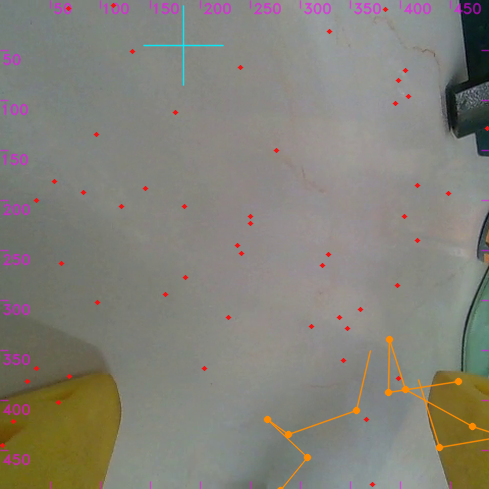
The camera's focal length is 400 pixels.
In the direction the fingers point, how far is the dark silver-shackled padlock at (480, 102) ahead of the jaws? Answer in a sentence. The approach-axis offset between the TCP and the dark silver-shackled padlock at (480, 102) is 15.2 centimeters.
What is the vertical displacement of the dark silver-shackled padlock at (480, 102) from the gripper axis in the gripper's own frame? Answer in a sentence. Relative to where the jaws point in the wrist view, the dark silver-shackled padlock at (480, 102) is 4.9 centimeters up.
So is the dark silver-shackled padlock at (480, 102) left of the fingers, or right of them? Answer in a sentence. In the photo, the dark silver-shackled padlock at (480, 102) is found to the right of the gripper.
